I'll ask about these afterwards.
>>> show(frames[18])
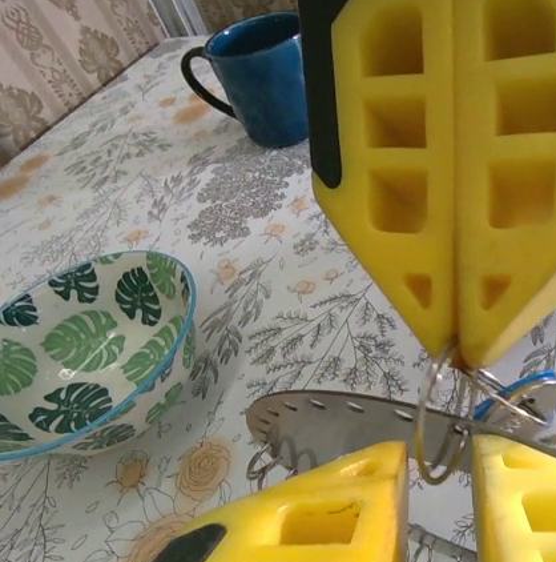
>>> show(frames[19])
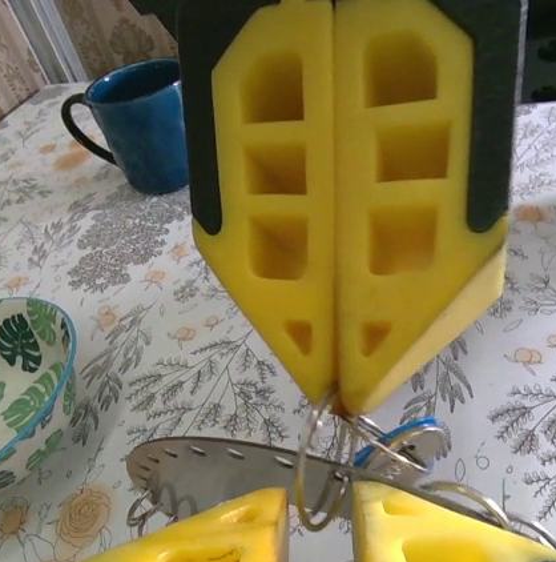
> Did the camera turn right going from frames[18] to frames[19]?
yes
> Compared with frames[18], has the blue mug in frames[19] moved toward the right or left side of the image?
left
